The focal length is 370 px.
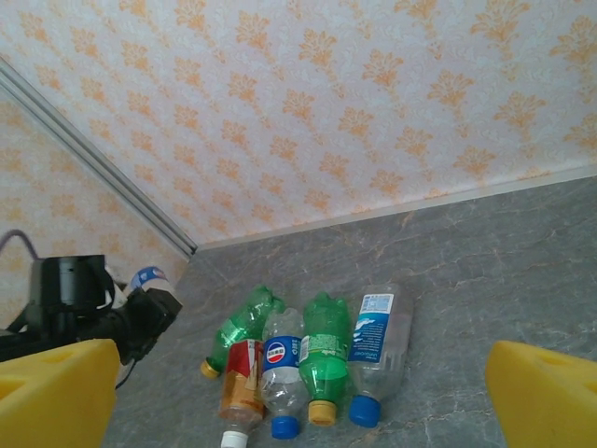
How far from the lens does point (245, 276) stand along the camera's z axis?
28.23 inches

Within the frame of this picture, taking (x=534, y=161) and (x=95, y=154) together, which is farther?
(x=95, y=154)

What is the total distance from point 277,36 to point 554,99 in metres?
0.370

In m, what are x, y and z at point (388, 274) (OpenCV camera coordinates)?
(0.125, 0.078, 0.531)

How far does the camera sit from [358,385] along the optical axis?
0.388m

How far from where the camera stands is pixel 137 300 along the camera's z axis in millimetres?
471

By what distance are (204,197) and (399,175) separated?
1.412 feet

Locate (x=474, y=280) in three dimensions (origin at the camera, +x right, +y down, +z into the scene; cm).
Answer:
(21.4, 7.4, 45.2)

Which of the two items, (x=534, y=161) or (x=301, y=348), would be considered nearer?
(x=301, y=348)

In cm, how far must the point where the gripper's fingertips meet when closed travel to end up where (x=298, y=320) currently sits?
41.9

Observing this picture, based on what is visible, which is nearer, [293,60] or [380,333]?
[380,333]

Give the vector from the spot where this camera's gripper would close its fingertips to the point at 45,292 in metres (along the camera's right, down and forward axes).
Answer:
(-0.258, 0.037, 0.269)

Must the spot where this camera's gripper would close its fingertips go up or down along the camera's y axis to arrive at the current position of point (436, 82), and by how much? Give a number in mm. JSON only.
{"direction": "up", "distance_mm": 220}

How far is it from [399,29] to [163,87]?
40.0 cm

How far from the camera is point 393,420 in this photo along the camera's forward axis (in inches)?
15.28

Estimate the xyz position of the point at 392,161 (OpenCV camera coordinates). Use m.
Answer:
(0.146, -0.097, 0.593)

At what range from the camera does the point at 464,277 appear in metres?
0.461

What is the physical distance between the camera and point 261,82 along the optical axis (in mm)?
562

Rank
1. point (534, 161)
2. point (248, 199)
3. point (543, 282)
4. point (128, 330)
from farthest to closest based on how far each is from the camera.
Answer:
point (248, 199), point (534, 161), point (128, 330), point (543, 282)

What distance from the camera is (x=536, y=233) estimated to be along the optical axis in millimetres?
450

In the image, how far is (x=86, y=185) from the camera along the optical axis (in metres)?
0.787

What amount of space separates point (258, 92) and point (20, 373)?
0.557 m

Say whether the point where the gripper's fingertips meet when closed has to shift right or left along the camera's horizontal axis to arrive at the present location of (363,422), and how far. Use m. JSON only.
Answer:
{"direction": "right", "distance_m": 0.062}

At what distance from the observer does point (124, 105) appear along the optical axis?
681 mm

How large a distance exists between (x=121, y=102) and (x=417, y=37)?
0.532m

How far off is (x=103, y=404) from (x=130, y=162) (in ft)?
2.639

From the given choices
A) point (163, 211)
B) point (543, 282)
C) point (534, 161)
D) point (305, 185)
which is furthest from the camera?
point (163, 211)
